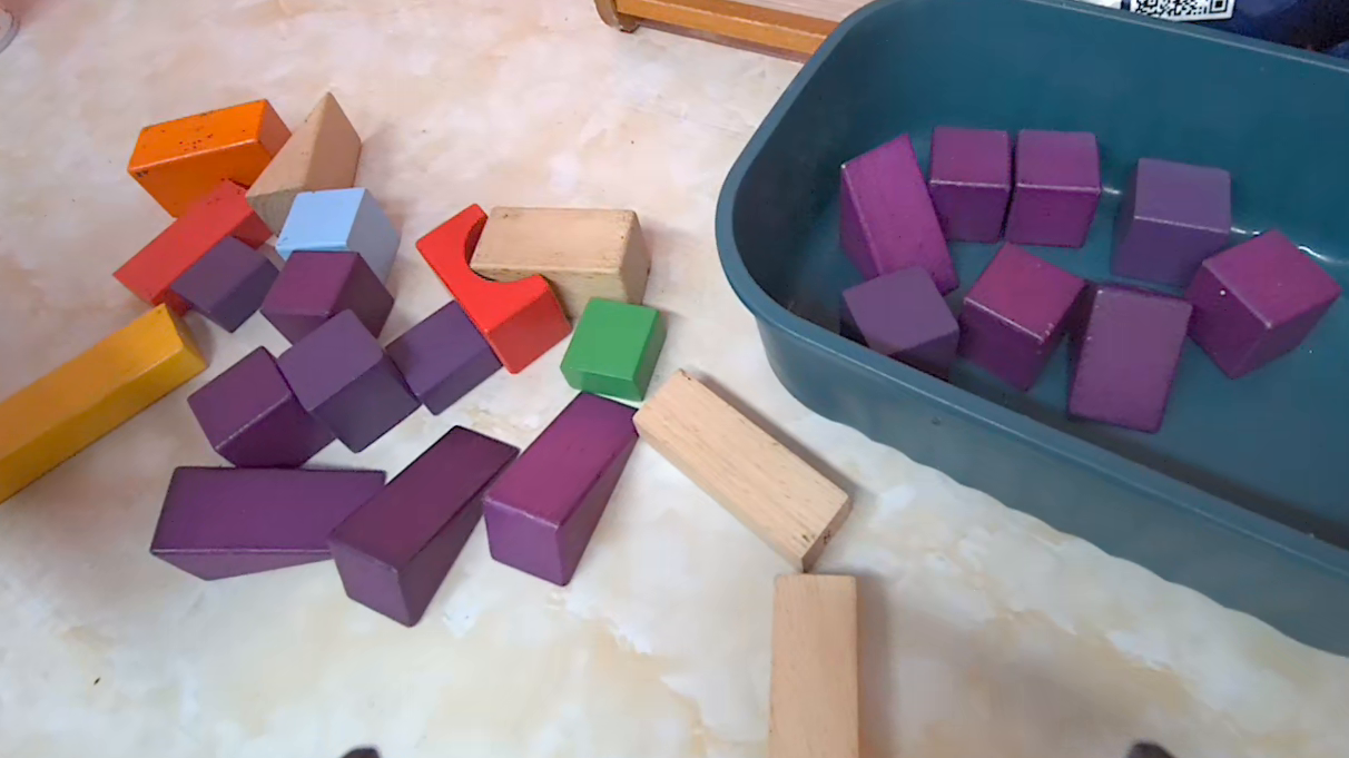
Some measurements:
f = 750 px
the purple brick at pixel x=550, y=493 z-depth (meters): 0.24
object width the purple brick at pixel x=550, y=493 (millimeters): 33
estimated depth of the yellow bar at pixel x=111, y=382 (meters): 0.29
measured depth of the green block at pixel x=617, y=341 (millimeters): 275
